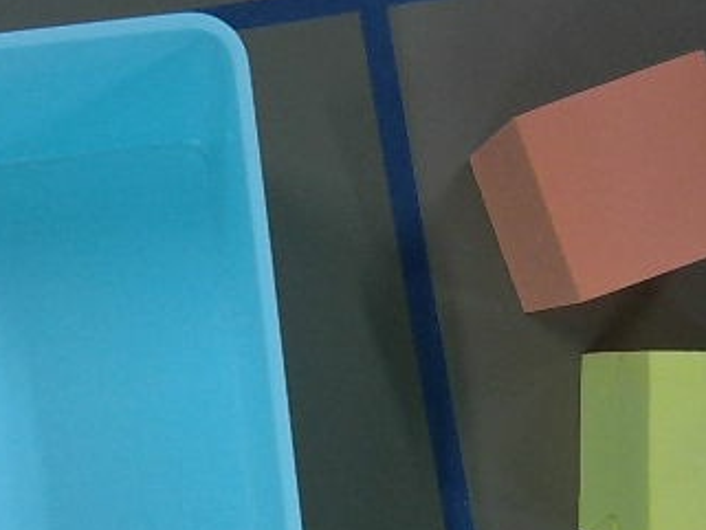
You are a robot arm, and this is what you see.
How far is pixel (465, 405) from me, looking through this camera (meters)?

That's 0.38 meters.

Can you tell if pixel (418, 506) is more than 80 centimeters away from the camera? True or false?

false

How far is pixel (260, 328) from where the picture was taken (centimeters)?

Roughly 27 centimeters from the viewpoint.

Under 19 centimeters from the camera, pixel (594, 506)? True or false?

false

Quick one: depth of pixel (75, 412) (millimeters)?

Approximately 354 millimeters.

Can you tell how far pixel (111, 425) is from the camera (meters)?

I'd estimate 0.36 meters.

